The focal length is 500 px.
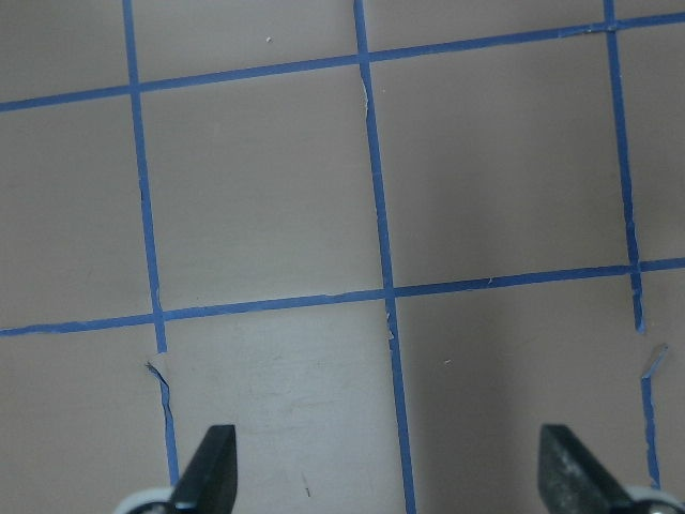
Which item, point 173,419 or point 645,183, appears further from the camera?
point 173,419

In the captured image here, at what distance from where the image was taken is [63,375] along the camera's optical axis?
0.522 m

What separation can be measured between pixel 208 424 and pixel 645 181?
0.501 m

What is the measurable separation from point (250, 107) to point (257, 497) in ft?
1.313

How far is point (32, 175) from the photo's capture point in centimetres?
52.2

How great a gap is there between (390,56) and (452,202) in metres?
0.159

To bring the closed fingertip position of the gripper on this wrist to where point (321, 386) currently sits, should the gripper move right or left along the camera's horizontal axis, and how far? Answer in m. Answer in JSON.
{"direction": "left", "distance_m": 0.037}

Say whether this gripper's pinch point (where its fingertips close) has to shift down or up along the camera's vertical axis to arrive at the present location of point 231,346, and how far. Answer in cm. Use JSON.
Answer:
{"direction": "down", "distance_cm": 3.3}

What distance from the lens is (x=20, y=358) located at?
0.525m

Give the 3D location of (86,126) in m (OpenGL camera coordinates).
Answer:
(-0.271, 0.138, -0.518)

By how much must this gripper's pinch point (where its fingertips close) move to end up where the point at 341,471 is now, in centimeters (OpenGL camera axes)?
(-1.6, -15.9, -34.5)

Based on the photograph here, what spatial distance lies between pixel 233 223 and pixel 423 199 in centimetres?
19.4

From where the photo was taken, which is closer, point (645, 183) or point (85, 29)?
point (645, 183)

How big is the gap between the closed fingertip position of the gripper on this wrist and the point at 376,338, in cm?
34.2

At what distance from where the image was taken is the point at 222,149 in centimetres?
50.9

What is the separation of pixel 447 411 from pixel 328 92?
343 millimetres

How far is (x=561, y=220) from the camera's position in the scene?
488mm

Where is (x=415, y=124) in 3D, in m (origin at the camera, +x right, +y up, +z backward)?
(0.070, 0.134, -0.496)

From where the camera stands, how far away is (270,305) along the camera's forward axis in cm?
50.7

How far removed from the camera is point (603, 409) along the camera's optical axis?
1.600ft

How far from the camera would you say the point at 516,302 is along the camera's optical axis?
0.492 m

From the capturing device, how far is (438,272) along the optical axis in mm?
496

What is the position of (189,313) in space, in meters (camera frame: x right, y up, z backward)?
(-0.161, -0.056, -0.513)
